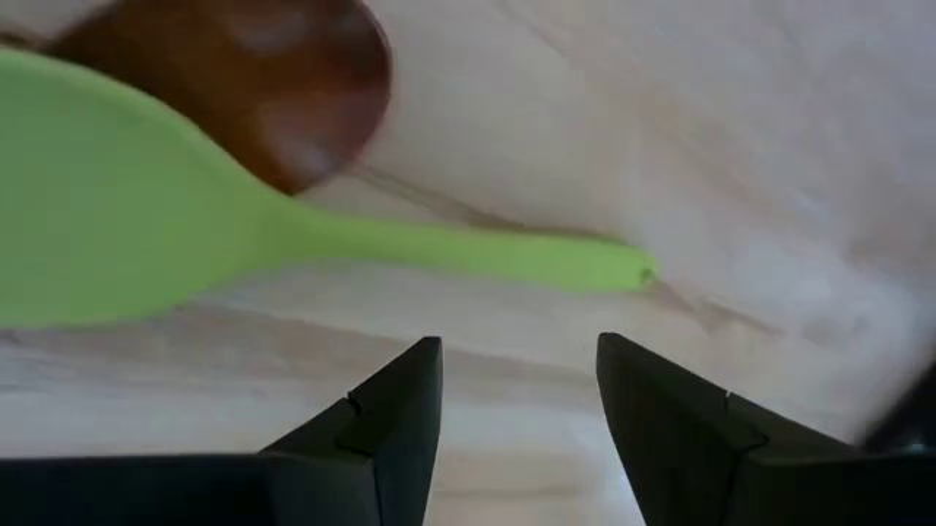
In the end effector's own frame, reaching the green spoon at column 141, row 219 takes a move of 6.8 centimetres to the left, 3.5 centimetres up and 1.6 centimetres back.
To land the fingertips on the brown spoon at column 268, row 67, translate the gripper 5.0 centimetres to the left, 6.1 centimetres up and 0.3 centimetres forward.
